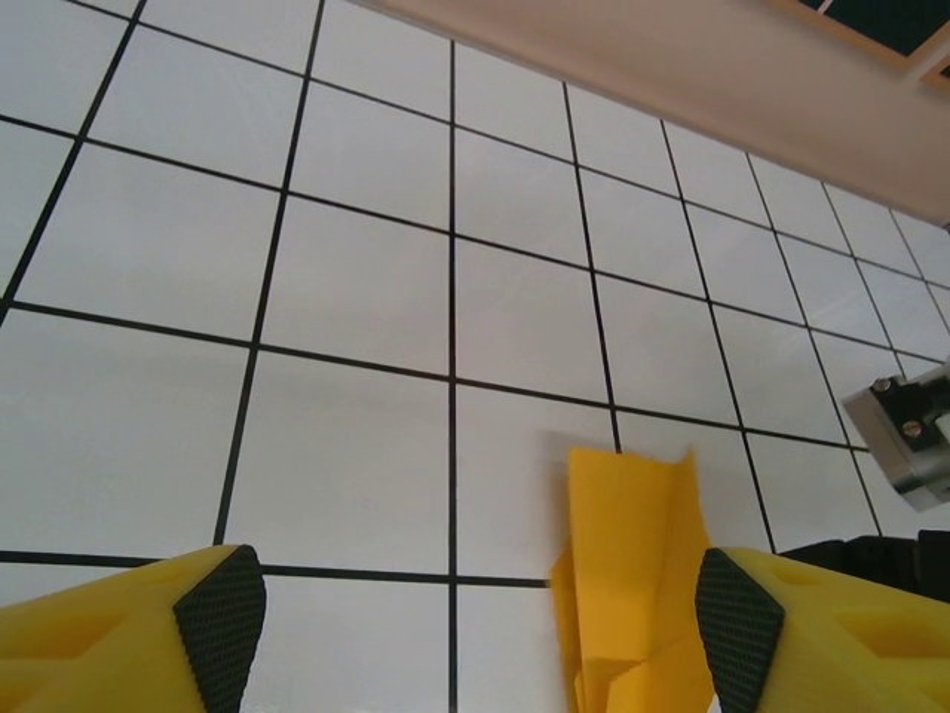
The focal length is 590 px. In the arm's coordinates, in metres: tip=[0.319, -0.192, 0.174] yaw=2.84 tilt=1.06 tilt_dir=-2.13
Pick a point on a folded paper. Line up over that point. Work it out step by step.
Folded paper: at (631, 571)
Spot straight below the gripper: (302, 655)
Gap right in the image ≈ 0.153 m
Gap up in the image ≈ 0.041 m
Image right, in the arm's axes = (cos(yaw), sin(yaw)) = (cos(2.84), sin(2.84)) = (-0.955, 0.297)
Image up, in the arm's axes = (-sin(yaw), cos(yaw)) = (-0.297, -0.955)
Move = gap right × image right + gap up × image up = 0.153 × (-0.955, 0.297) + 0.041 × (-0.297, -0.955) = (-0.158, 0.006) m
Goal = tip + move = (0.319, -0.192) + (-0.158, 0.006) = (0.161, -0.186) m
Distance to move = √((-0.158)² + 0.006²) = 0.158 m
Lined up before moving (within 0.02 m)? 0.158 ≥ 0.02, so no
